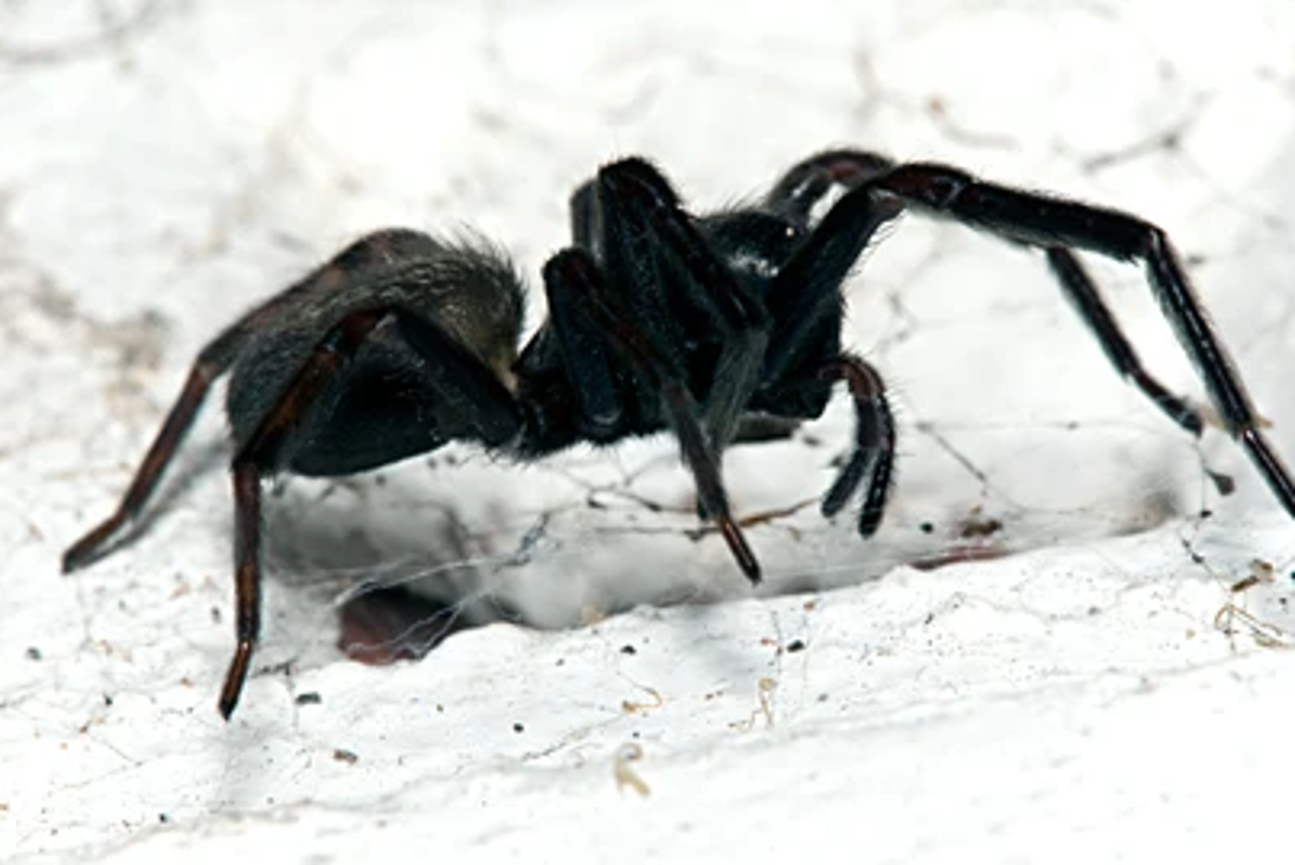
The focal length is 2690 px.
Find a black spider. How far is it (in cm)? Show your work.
Location: (631, 342)
Opposite edges: (168, 419), (1180, 265)
Apparent size = sqrt((1180 - 168)^2 + (419 - 265)^2) = 1024 px
Actual size: about 2.6 cm
Distance = focal length * actual size / apparent size = 2690 * 2.6 / 1024 = 6.8 cm
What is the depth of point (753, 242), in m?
0.07
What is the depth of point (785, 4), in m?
0.09
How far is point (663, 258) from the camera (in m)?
0.07
